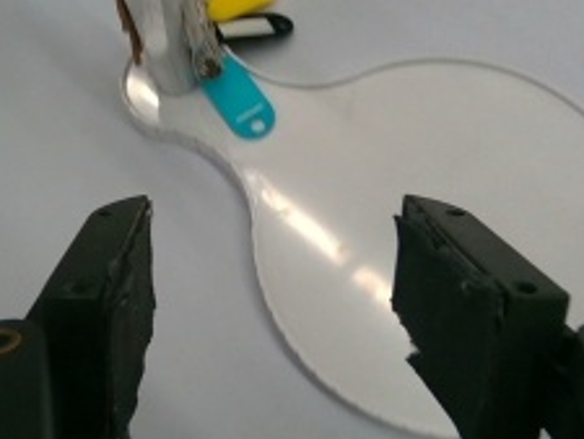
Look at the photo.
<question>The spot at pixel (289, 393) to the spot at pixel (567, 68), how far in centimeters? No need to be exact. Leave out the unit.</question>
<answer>20</answer>
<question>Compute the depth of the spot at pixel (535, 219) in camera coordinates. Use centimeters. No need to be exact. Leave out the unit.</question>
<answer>26</answer>
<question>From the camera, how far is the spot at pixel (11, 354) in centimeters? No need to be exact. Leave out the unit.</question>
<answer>6</answer>
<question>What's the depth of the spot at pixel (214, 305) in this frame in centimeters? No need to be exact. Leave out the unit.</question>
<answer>25</answer>
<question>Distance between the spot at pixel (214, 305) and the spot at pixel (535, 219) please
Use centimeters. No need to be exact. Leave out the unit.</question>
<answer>14</answer>
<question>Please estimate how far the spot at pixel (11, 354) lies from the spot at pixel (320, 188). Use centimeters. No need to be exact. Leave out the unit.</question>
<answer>20</answer>
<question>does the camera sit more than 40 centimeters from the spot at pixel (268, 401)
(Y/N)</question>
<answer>N</answer>
